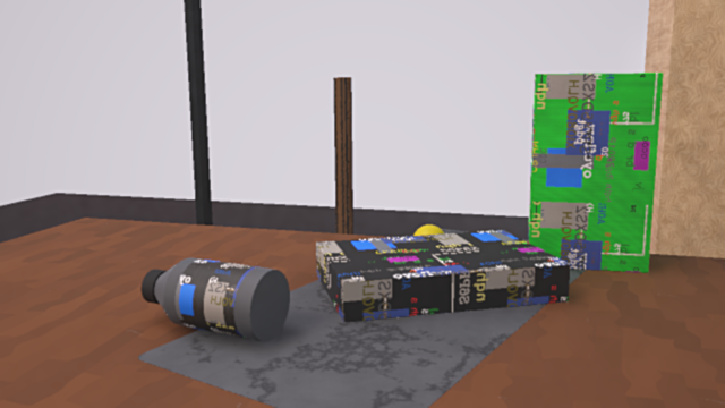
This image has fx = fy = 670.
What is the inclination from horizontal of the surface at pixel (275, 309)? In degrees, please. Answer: 90
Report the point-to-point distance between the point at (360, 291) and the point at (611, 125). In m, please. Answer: 0.33
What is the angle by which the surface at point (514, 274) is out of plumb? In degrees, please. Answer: 2
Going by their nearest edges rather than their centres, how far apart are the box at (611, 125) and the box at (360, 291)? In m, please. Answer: 0.02
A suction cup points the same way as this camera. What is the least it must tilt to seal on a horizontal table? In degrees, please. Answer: 79
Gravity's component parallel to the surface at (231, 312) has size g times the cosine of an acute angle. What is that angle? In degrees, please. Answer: 2
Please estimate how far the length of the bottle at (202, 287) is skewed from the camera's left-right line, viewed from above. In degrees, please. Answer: 26
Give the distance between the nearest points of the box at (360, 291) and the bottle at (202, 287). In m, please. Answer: 0.05
